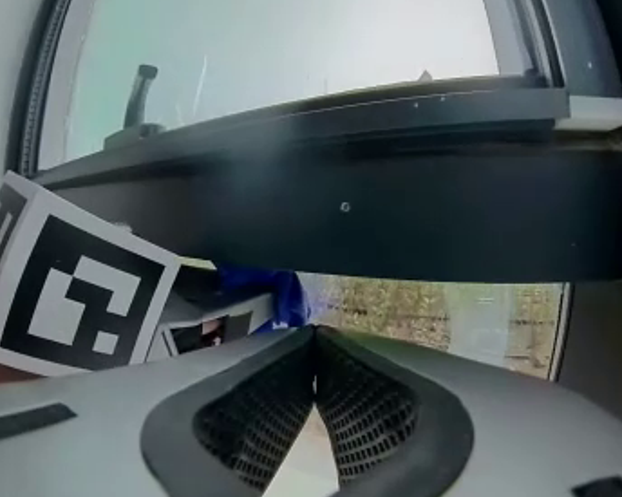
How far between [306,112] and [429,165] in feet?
0.221

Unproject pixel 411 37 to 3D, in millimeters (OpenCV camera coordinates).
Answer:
(79, -163, 165)

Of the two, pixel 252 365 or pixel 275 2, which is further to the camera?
pixel 275 2

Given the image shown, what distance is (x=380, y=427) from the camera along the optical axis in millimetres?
78

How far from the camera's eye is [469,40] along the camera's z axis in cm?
14.7

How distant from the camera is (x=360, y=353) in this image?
8.8 cm

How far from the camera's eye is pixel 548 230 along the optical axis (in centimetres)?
10.2

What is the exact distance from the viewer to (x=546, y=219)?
101 mm

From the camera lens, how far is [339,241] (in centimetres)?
14.8

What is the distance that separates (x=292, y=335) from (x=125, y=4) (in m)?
0.606

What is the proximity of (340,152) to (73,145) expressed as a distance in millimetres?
592

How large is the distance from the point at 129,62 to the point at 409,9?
16.08 inches

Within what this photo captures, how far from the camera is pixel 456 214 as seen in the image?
0.390ft

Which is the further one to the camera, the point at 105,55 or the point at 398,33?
the point at 105,55

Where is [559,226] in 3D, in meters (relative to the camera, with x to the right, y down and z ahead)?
(0.115, -0.005, 0.099)

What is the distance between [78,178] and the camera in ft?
0.878

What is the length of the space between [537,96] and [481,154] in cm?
3.6

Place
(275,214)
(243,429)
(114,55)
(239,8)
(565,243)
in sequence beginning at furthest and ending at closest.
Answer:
(114,55) → (239,8) → (275,214) → (565,243) → (243,429)

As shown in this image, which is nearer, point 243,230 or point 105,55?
point 243,230

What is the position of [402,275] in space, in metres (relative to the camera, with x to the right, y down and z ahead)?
(0.047, 0.015, 0.137)

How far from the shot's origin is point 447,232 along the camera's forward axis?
0.123 meters

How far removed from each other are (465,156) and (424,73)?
4.14 inches

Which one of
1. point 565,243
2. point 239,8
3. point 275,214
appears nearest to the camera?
point 565,243
